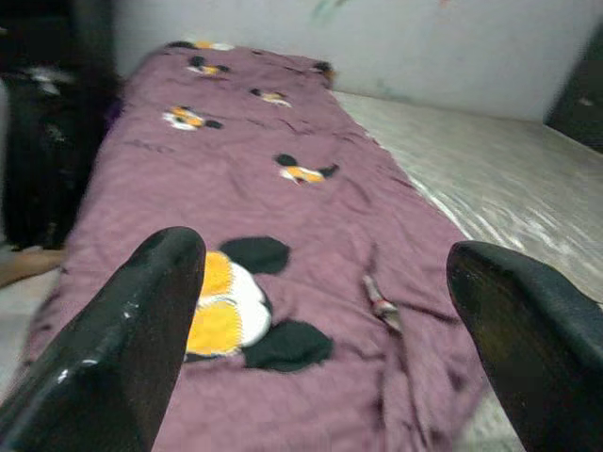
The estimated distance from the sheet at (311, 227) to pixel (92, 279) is 325mm.
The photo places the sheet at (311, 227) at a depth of 636mm.
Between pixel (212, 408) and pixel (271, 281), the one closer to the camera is pixel (212, 408).
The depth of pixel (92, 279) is 461mm.
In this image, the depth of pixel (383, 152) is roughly 1009mm.
